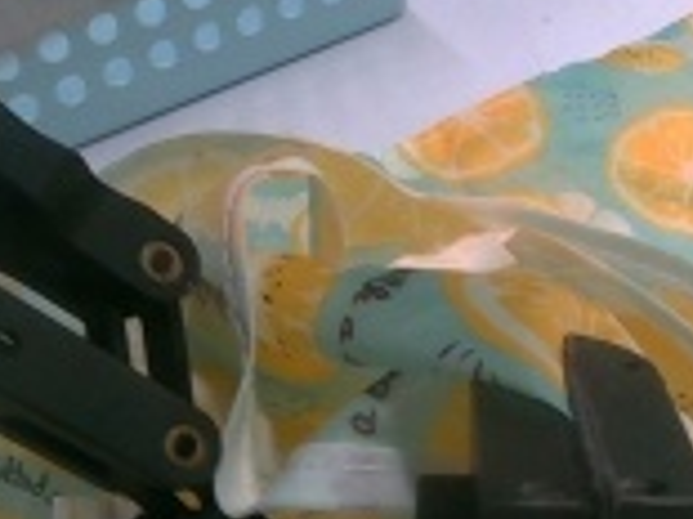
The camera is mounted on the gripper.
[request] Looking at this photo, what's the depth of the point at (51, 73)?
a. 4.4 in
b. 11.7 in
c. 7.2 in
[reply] b. 11.7 in
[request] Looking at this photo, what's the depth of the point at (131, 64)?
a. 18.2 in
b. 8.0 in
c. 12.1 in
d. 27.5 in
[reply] c. 12.1 in
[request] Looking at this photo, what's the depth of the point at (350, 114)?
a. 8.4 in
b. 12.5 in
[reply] b. 12.5 in
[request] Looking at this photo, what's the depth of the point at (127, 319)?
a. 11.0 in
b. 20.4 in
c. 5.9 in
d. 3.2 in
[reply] c. 5.9 in
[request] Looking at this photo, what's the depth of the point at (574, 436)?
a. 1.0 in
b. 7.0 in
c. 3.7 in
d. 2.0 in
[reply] c. 3.7 in
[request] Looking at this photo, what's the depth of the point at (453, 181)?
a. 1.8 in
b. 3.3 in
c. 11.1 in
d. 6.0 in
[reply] c. 11.1 in
